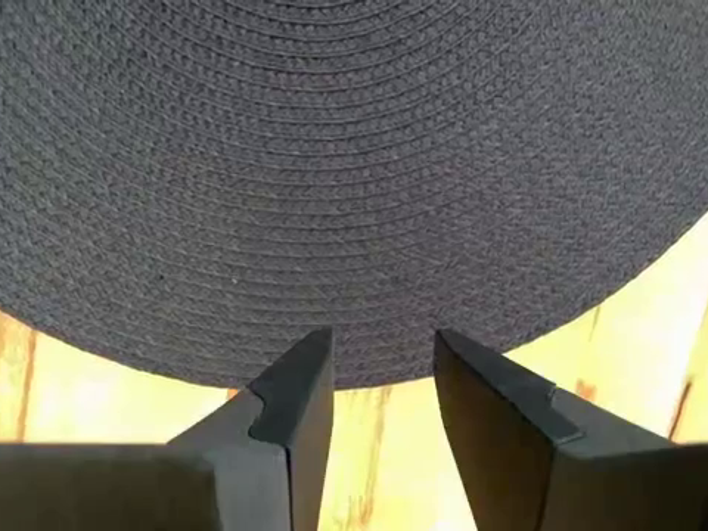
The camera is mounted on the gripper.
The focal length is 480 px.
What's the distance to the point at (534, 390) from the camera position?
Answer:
~0.07m.
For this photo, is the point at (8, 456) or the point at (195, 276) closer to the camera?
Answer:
The point at (8, 456).
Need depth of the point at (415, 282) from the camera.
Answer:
~0.18m.
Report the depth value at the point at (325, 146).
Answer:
~0.17m.
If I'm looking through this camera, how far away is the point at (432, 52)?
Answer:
~0.17m.
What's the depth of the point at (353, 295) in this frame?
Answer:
~0.18m.
